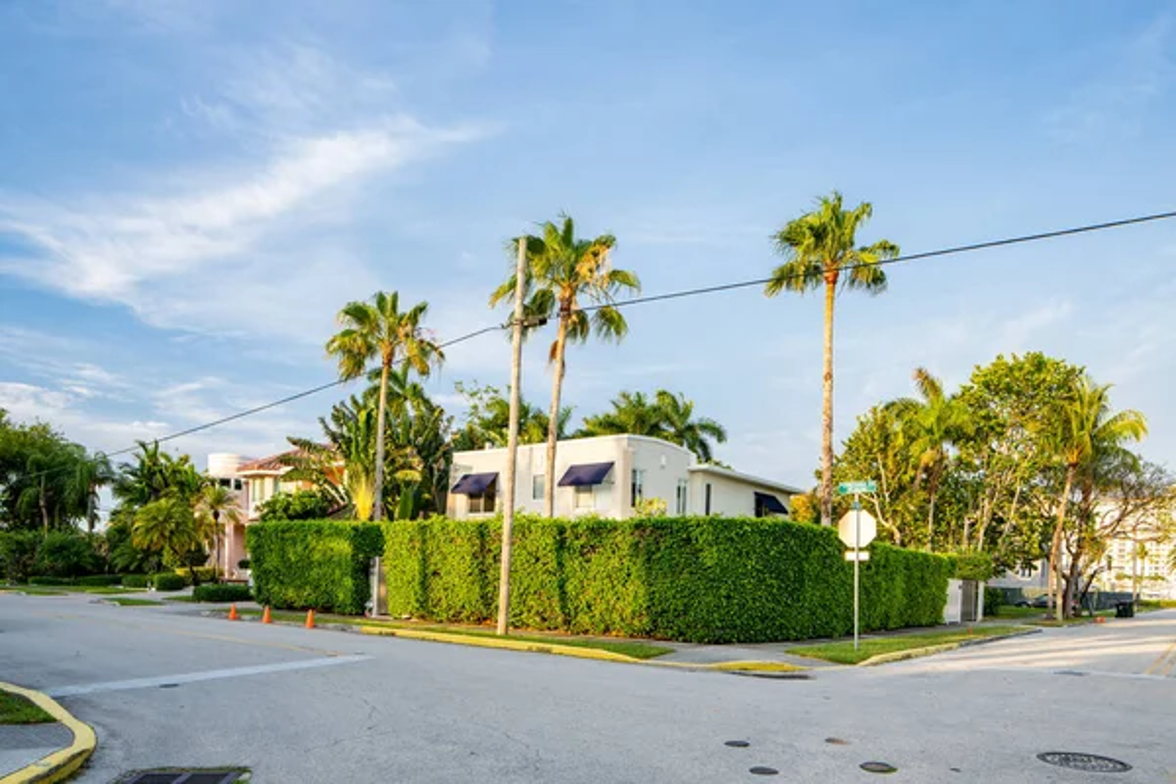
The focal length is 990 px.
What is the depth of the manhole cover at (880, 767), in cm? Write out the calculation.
Edge pixels: (859, 766), (897, 769)
True span: about 31.4 cm
Span in the image = sqrt((897 - 859)^2 + (769 - 766)^2) = 38 px
Depth = focal length * true span / span in the image = 990 * 31.4 / 38 = 818.1 cm
